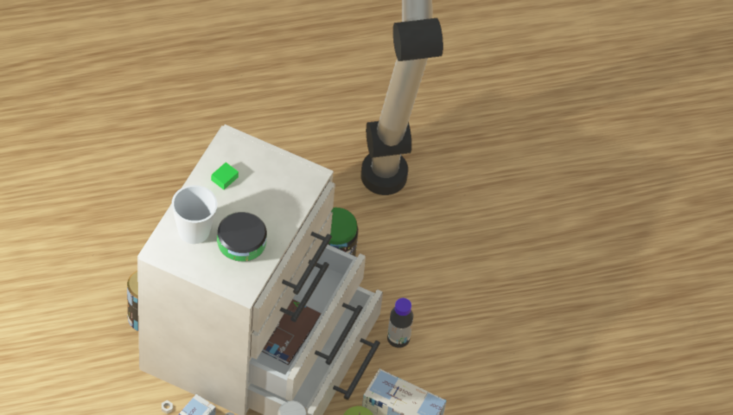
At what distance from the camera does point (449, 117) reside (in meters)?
5.11

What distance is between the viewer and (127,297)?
4.73 m

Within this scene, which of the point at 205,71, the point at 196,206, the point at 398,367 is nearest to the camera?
the point at 196,206

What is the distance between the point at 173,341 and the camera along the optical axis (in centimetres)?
460.7

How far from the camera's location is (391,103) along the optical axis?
185.67 inches

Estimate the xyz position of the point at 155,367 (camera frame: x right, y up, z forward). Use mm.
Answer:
(-383, -290, 4712)

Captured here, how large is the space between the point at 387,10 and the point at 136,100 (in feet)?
1.82

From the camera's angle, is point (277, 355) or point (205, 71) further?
point (205, 71)

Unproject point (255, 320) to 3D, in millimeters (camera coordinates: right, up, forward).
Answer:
(-190, -193, 4448)

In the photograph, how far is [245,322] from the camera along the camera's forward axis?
4.44 m

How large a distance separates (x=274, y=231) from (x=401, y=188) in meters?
0.56

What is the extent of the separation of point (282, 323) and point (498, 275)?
46.6cm

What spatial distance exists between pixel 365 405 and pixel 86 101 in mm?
875

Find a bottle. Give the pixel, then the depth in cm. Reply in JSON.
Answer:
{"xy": [400, 323], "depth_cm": 473.8}

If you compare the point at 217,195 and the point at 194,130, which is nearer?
the point at 217,195

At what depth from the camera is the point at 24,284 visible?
4.83 m

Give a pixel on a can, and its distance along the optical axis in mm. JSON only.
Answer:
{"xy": [241, 236], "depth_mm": 4437}

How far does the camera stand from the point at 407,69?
456.6 centimetres

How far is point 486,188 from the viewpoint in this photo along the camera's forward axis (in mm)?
5021
